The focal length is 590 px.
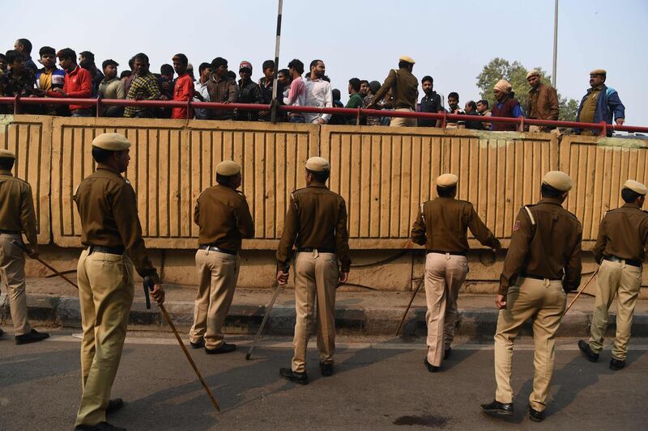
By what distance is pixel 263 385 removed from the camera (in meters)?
4.99

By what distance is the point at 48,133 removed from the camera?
7785 mm

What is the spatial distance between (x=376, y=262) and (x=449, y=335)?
7.55 feet

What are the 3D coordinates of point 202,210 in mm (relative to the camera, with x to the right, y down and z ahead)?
(-1258, -50, 6074)

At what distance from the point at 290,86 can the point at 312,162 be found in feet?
14.5

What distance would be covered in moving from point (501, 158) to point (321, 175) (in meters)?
3.82

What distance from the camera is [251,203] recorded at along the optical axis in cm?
794

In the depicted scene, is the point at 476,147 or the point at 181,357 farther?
the point at 476,147

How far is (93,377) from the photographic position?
12.9 ft

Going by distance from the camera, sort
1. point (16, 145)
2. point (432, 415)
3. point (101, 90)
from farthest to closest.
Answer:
point (101, 90)
point (16, 145)
point (432, 415)

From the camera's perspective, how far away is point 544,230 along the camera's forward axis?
448cm

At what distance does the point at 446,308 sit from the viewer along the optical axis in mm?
5910

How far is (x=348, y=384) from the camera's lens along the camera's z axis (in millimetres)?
5086

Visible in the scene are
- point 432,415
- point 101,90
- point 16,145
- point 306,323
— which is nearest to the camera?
point 432,415

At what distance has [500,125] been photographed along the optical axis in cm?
881

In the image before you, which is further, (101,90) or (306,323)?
(101,90)

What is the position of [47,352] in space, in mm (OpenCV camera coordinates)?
(-2673, 1323, 5688)

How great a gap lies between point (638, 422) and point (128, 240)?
3.89 meters

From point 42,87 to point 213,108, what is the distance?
3.04 m

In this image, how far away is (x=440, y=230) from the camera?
5.78 meters

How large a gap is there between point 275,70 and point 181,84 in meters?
1.55

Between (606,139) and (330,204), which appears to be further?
(606,139)

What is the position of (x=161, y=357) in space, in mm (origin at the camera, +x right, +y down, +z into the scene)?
(-1558, 1359, 5645)
